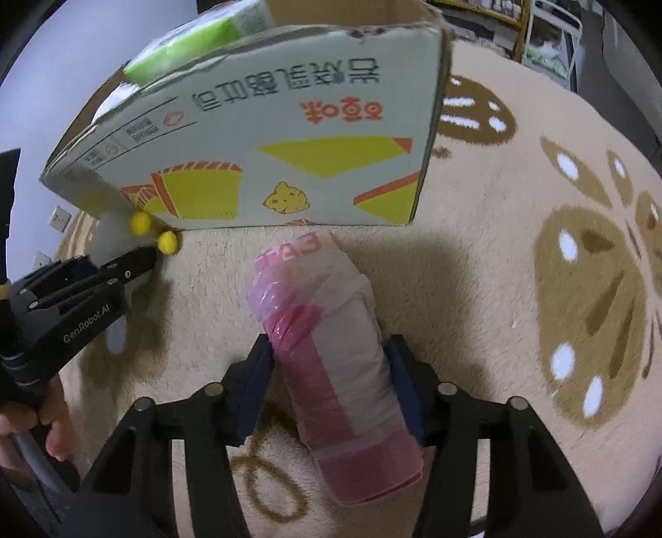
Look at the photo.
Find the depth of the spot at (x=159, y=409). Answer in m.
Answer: About 0.065 meters.
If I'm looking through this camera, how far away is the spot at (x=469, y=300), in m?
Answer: About 0.119 meters.
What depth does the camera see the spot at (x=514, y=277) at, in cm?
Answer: About 11.7 centimeters.
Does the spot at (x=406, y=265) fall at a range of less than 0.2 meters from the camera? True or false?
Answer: True.
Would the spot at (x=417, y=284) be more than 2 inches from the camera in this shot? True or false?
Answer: True.
